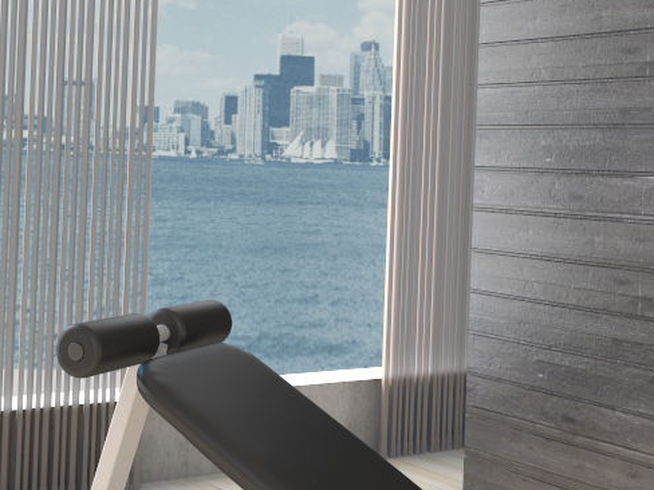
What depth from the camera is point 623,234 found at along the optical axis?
323cm

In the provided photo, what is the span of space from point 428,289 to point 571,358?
36.0 inches

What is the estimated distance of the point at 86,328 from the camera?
5.85ft

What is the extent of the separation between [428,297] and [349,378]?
39 centimetres

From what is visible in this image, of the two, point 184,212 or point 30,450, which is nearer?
point 30,450

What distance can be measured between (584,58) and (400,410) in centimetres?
147

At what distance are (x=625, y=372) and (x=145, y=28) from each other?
167 centimetres

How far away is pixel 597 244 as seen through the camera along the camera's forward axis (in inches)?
130

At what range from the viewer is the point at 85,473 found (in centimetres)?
349

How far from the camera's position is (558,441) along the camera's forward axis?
135 inches

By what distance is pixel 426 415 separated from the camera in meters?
4.26

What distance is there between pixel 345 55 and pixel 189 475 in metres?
29.6

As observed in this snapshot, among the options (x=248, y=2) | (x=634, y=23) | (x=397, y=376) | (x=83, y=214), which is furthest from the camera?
(x=248, y=2)

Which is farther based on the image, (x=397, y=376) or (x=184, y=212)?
(x=184, y=212)

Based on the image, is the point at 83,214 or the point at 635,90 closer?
the point at 635,90

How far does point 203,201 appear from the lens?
3264 centimetres

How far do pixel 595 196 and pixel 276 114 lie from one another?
29655 millimetres

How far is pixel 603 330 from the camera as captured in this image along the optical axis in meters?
3.29

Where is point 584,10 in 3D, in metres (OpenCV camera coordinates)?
(0.72, -0.66, 3.32)

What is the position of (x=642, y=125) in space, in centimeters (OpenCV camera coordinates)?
(83, -32, 318)

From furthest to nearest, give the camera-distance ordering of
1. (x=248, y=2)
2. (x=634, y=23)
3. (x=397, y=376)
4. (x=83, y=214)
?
1. (x=248, y=2)
2. (x=397, y=376)
3. (x=83, y=214)
4. (x=634, y=23)

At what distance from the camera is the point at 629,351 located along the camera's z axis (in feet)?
10.6

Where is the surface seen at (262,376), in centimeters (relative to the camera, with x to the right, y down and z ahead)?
(-11, 22, 202)
